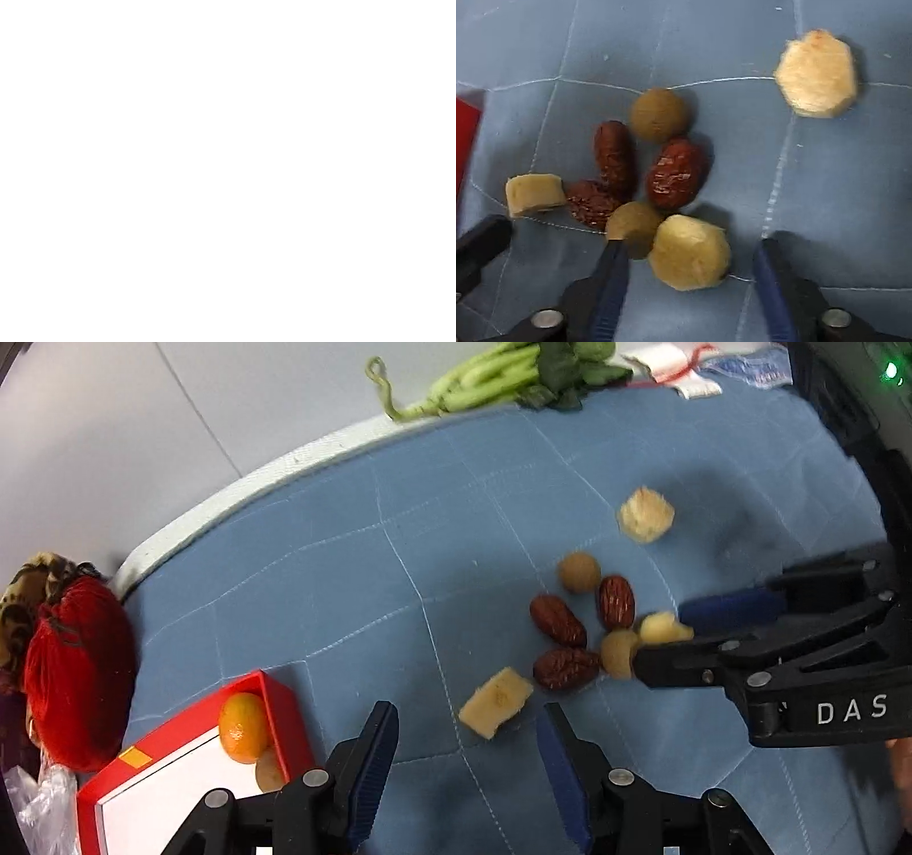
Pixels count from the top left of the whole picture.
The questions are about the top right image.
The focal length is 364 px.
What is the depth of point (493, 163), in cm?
19.7
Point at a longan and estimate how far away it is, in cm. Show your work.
Position in the image: (635, 225)
Endpoints: (613, 212), (653, 239)
Size in pixels = sqrt((653 - 613)**2 + (239 - 212)**2) = 48 px
Physical size ~ 1.8 cm
Distance from the camera = focal length * physical size / size in pixels = 364 * 1.8 / 48 = 13.7 cm
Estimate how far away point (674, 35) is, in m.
0.161
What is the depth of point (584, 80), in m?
0.179
